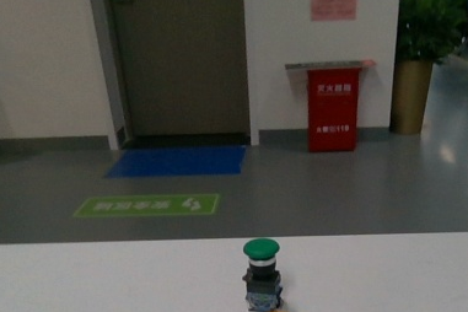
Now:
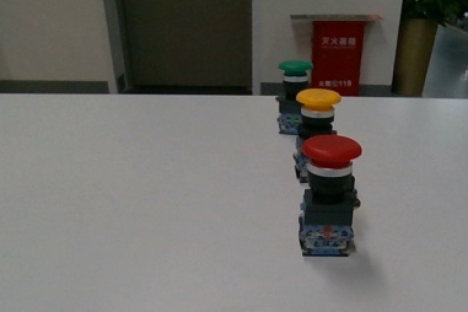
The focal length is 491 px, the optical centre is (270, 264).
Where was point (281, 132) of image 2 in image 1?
[251, 309]
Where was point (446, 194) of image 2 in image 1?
out of view
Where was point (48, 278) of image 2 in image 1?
out of view
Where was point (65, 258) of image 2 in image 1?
out of view
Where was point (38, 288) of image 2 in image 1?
out of view
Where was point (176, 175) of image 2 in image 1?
out of view
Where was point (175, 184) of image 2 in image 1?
out of view
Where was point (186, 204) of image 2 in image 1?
out of view
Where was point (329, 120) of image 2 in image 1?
out of view
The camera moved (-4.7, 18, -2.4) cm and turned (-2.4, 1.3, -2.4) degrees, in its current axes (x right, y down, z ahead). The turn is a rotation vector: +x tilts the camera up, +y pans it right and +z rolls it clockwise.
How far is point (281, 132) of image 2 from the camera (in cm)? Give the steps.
Match in image 1: (251, 309)
Lens distortion: small
Corrected for the turn = (251, 309) rotated by (2.4, -1.3, 2.4) degrees = (238, 287)
Disparity in y = 287 - 132 = 155 px
Pixels from centre = 287 - 264 = 23 px
Depth = (focal length * move down - pixels from centre * move ahead) / disparity = (491 * 18 - 23 * (-2.4)) / 155 = (8838 - (-55.2)) / 155 = 8893.2 / 155 = 57.4 cm
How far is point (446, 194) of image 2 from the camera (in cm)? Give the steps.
Match in image 1: out of view, so can't triangulate
Estimated depth ≈ 43.6 cm
